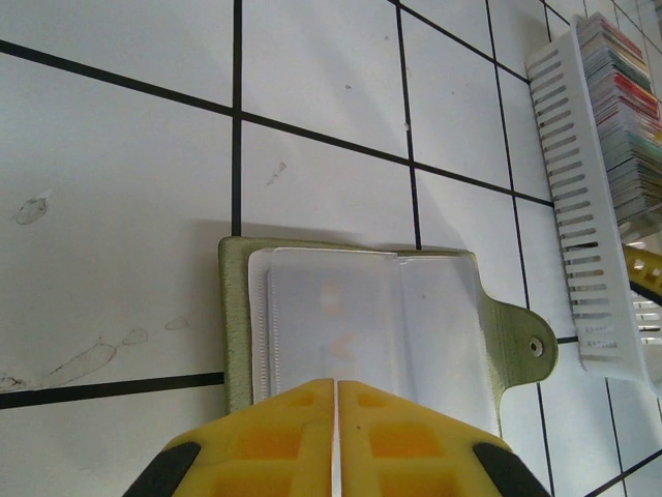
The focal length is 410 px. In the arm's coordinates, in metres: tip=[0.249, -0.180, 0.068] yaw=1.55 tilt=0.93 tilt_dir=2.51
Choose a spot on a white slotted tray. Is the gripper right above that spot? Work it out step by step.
White slotted tray: at (585, 228)
Going straight down, the gripper lands at: (240, 387)
Error right in the picture ~ 0.238 m
Error up in the picture ~ 0.094 m
Picture right, in the arm's axes = (cos(yaw), sin(yaw)) = (cos(1.55), sin(1.55)) = (0.021, 1.000)
Picture up, in the arm's axes = (-sin(yaw), cos(yaw)) = (-1.000, 0.021)
Move = error right * picture right + error up * picture up = 0.238 * (0.021, 1.000) + 0.094 * (-1.000, 0.021) = (-0.089, 0.240) m
Target = tip + move = (0.249, -0.180) + (-0.089, 0.240) = (0.160, 0.060) m
Length of the move = sqrt((-0.089)**2 + 0.240**2) = 0.256 m
Lined up (within 0.02 m)? 0.256 >= 0.02, so no
